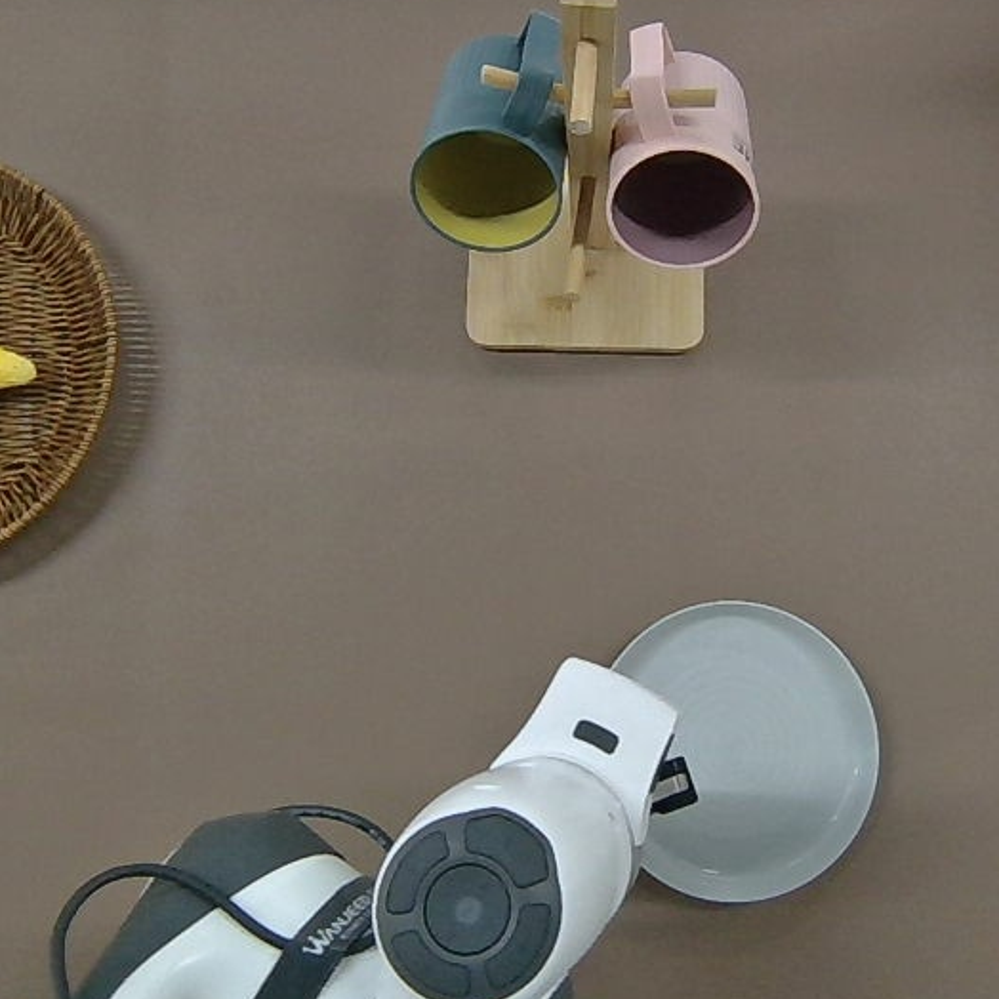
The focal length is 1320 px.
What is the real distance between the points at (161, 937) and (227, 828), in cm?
5.3
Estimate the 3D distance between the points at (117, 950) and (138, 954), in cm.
0.9
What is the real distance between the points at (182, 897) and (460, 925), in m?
0.127
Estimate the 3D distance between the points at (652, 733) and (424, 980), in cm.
18.7
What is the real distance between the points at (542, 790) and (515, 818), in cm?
3.4
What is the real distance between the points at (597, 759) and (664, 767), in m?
0.127
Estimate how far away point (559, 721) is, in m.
0.635
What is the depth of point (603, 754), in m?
0.629
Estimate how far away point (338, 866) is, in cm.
57.3
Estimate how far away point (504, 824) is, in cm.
49.7
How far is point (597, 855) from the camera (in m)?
0.530
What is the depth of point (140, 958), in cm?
51.2
